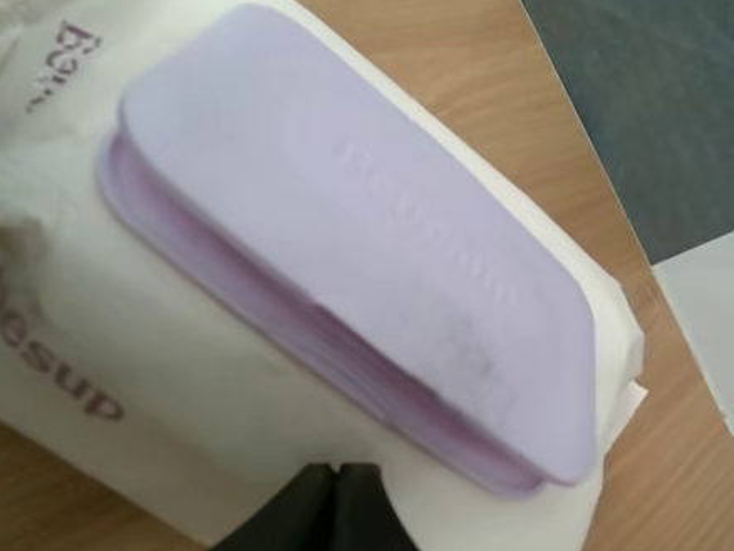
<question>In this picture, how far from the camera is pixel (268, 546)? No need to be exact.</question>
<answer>approx. 0.08 meters</answer>
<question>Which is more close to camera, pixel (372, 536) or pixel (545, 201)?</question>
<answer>pixel (372, 536)</answer>
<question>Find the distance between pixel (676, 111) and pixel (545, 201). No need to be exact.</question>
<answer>approx. 0.07 meters</answer>
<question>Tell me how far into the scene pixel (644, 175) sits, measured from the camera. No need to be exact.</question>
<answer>approx. 0.30 meters</answer>
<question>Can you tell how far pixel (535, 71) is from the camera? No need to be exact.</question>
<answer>approx. 0.31 meters</answer>
